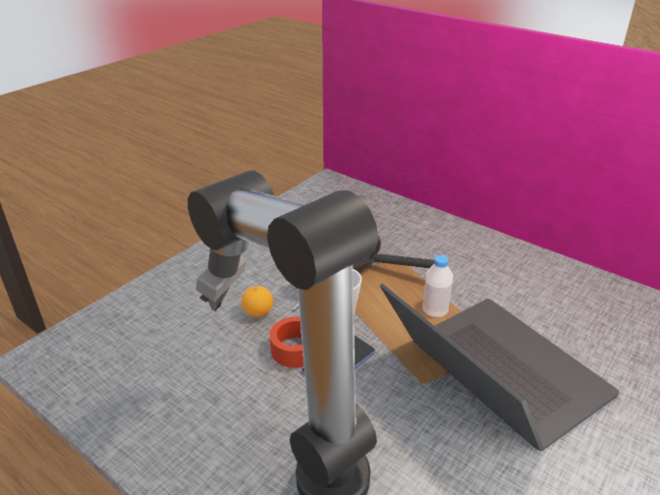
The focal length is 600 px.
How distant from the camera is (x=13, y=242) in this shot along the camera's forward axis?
2331mm

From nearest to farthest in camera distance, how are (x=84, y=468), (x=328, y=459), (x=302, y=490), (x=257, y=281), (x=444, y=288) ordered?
1. (x=328, y=459)
2. (x=302, y=490)
3. (x=444, y=288)
4. (x=257, y=281)
5. (x=84, y=468)

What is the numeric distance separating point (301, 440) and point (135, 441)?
0.35m

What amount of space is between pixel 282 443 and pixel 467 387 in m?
0.38

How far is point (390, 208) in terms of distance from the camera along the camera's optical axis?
69.54 inches

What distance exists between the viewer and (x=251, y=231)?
82.7cm

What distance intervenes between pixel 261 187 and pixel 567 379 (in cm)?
73.4

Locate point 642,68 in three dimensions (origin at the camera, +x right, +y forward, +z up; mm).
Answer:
(656, 1253, 376)

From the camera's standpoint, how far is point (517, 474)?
103.3 cm

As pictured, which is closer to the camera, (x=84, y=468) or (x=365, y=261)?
(x=365, y=261)

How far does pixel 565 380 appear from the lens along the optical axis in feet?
3.91

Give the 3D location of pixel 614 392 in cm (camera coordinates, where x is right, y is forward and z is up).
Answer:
(55.5, 116.8, -28.3)

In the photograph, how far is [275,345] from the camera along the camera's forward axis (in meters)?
1.23

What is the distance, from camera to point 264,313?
4.426ft

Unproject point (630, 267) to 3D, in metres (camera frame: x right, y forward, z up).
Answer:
(0.738, 1.469, -0.049)

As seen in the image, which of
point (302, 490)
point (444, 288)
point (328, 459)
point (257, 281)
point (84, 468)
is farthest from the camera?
point (84, 468)

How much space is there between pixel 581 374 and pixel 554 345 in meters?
0.09

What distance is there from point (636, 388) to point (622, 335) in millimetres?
157

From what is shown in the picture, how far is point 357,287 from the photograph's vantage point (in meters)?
1.31

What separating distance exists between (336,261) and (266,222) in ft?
0.42

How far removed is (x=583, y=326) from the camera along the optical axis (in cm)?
134.3

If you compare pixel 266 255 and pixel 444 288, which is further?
pixel 266 255
